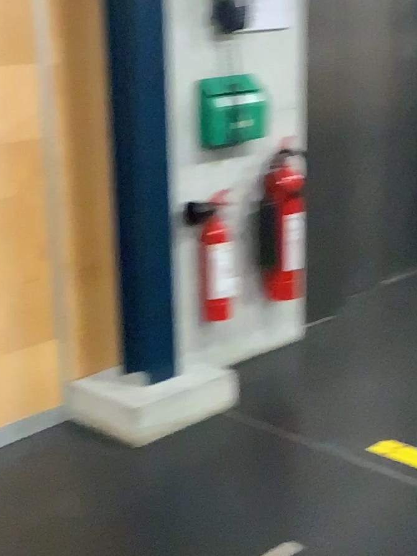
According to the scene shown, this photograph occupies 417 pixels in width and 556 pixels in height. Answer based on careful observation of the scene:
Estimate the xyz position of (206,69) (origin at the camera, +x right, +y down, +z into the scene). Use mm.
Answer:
(-10, -807, 3840)

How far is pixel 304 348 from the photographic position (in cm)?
431

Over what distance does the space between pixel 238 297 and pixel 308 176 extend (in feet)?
1.96

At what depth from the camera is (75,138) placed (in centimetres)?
341

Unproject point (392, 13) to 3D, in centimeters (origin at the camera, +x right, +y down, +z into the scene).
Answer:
(82, -118, 449)

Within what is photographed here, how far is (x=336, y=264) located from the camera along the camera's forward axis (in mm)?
4539

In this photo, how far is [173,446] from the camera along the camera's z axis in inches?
137

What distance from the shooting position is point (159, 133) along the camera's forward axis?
3.65 m

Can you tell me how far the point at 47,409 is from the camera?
3663mm

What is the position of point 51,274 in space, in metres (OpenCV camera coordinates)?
(-0.56, -0.01, 3.53)

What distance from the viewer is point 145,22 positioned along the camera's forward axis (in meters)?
3.53

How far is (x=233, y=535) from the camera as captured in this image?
9.42 feet

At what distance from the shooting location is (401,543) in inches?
111
